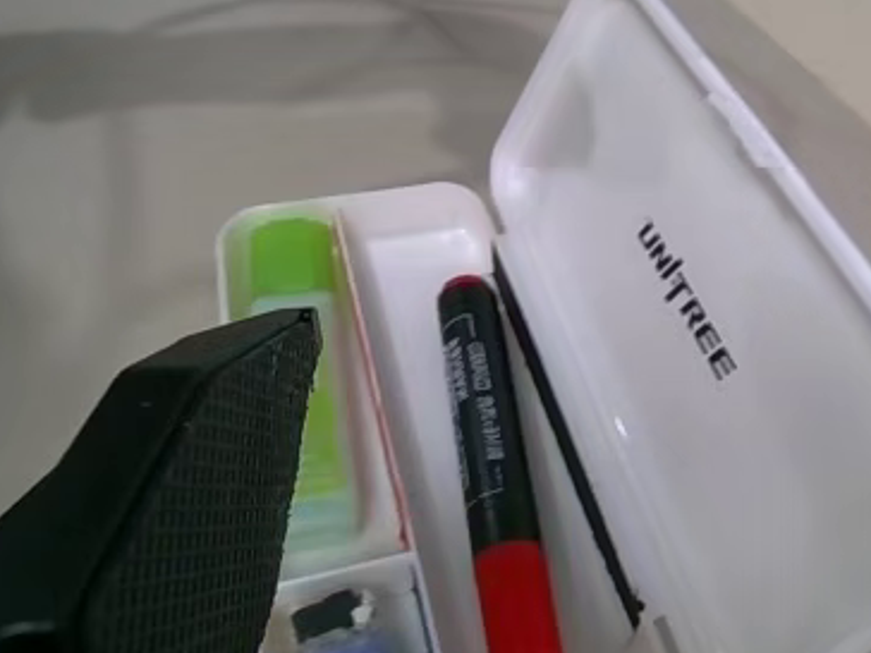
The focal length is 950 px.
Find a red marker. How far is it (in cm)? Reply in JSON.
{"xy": [494, 462], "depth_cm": 25.5}
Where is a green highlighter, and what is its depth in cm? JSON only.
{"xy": [297, 269], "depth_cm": 29.4}
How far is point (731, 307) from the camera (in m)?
0.231
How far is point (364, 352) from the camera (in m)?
0.292
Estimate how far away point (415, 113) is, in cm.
40.3
